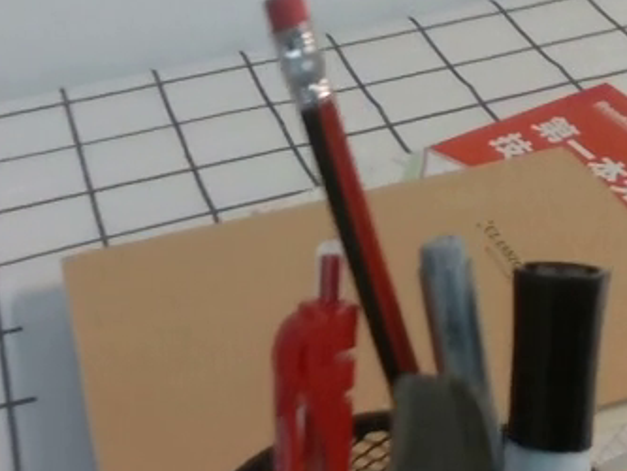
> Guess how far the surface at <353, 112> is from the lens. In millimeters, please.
559
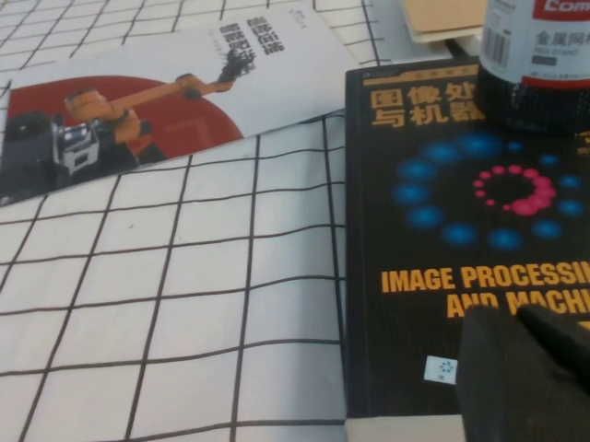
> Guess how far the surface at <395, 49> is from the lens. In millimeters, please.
481
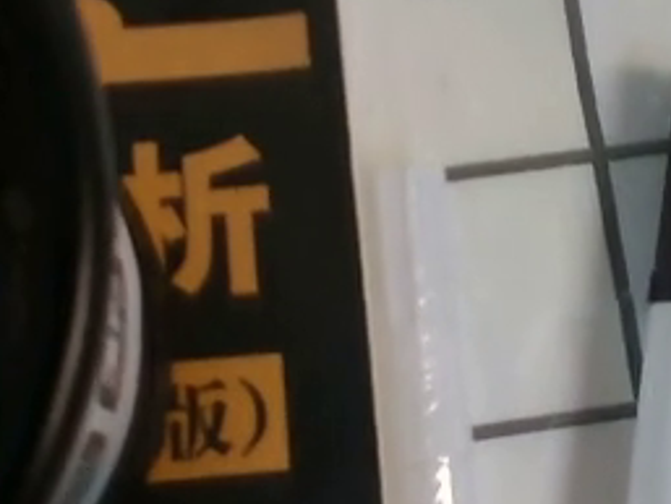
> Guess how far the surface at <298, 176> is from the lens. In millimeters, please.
207
